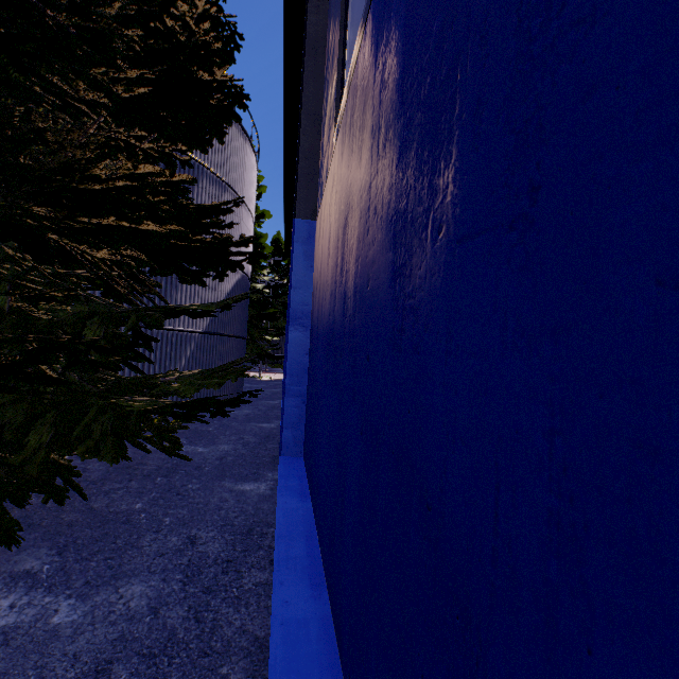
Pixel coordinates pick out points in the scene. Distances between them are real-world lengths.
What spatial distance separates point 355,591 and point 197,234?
5.51 m

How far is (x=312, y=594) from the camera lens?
307 cm

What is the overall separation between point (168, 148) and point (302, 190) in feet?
17.1

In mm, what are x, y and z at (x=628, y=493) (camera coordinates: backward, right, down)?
(-510, 435, 232)

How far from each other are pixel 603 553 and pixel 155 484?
246 inches

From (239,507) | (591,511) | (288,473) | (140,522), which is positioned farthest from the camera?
(288,473)

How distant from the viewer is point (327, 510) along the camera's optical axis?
3.42 metres

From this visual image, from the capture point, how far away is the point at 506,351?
81cm

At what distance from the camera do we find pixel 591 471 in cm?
57

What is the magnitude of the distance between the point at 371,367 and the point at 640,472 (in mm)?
1553

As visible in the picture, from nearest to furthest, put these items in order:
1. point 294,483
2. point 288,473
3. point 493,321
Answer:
1. point 493,321
2. point 294,483
3. point 288,473

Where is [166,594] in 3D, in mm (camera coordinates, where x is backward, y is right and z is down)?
(-3039, -1553, 2284)

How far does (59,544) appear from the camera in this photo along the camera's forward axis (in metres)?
3.70

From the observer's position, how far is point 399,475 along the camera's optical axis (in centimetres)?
147

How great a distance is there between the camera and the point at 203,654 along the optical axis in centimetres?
247

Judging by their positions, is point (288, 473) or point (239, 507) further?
point (288, 473)

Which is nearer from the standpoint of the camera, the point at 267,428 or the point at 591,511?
the point at 591,511

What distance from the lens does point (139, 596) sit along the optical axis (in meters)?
3.00

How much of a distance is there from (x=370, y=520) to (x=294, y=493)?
12.3ft

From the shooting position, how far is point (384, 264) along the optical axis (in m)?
1.89

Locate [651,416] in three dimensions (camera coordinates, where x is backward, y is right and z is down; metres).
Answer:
(-0.48, 0.45, 0.11)

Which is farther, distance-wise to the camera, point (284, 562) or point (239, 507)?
point (239, 507)

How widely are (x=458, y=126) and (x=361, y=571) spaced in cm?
226
